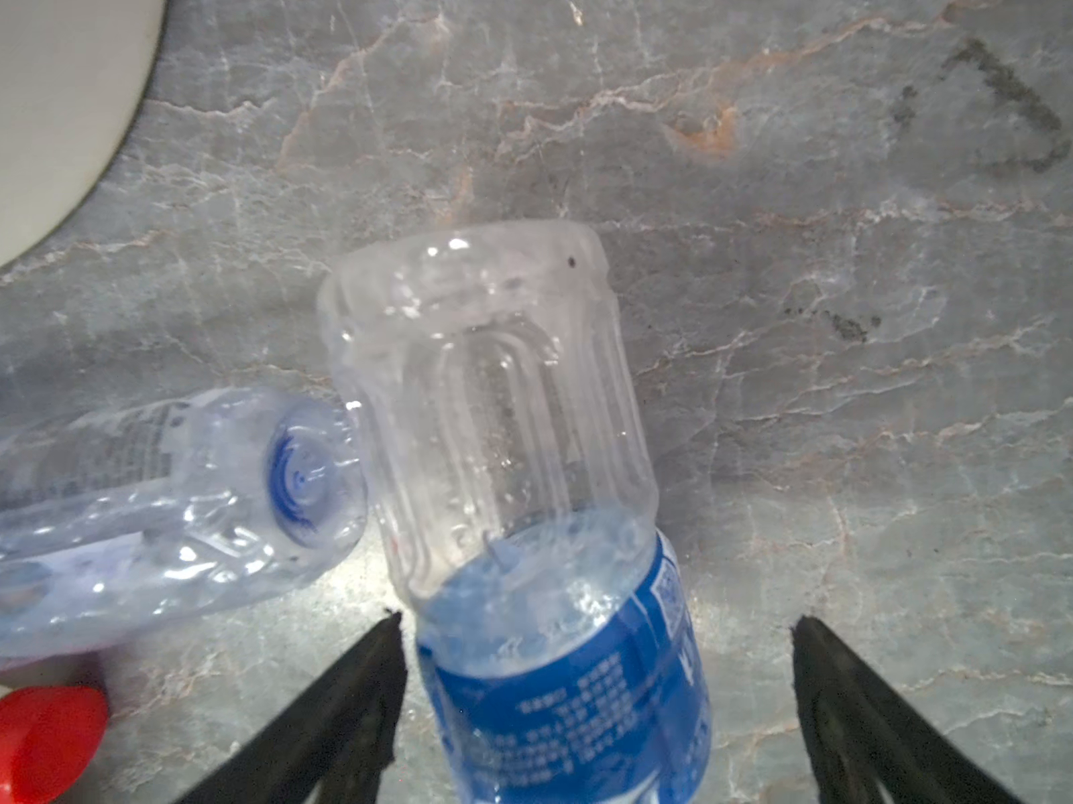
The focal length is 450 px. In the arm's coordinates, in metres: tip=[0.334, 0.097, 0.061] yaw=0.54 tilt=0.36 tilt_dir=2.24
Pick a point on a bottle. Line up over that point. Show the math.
Bottle: pixel (123, 520)
Where the gripper would land: (592, 645)
Offset right in the image ≈ -0.099 m
Offset up in the image ≈ 0.024 m
Image right, in the arm's axes = (cos(yaw), sin(yaw)) = (cos(0.54), sin(0.54)) = (0.858, 0.514)
Image up, in the arm's axes = (-sin(yaw), cos(yaw)) = (-0.514, 0.858)
Move = offset right × image right + offset up × image up = -0.099 × (0.858, 0.514) + 0.024 × (-0.514, 0.858) = (-0.097, -0.030) m
Goal = tip + move = (0.334, 0.097) + (-0.097, -0.030) = (0.237, 0.067) m
Distance to move = √((-0.097)² + (-0.030)²) = 0.102 m
Lined up to begin with (within 0.02 m)? 0.102 ≥ 0.02, so no
